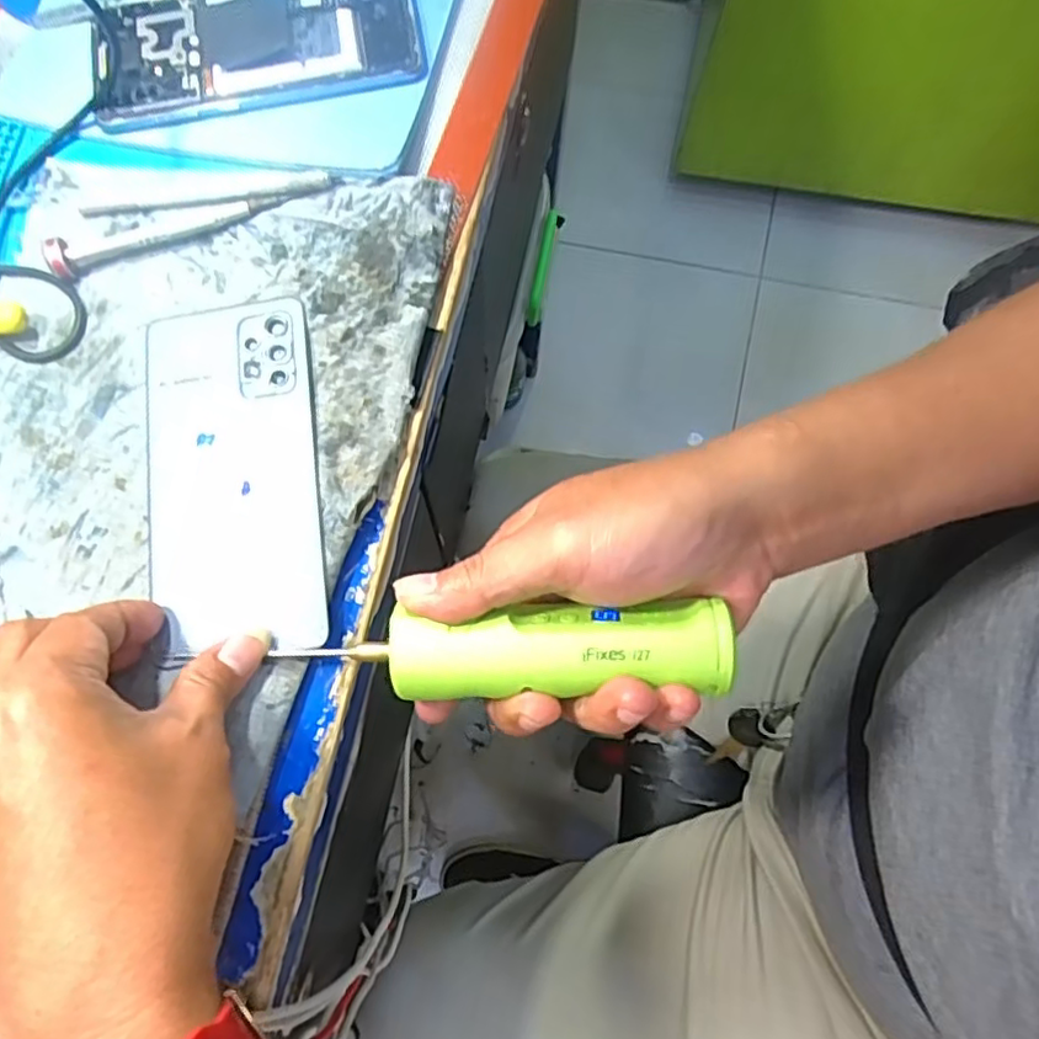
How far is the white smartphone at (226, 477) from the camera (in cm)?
30.9
